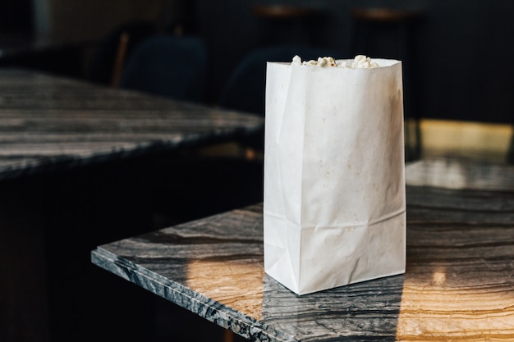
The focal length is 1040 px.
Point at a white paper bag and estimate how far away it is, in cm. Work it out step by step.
Location: (334, 175)
Edge pixels: (331, 287), (336, 67)
Span in pixels = √((336 - 331)² + (287 - 67)²) = 220 px
True span ≈ 22.5 cm
Distance from the camera = focal length · true span / span in pixels = 1040 · 22.5 / 220 = 106.4 cm
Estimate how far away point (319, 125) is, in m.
1.041
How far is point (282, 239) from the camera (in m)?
1.084
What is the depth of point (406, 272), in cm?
114.7
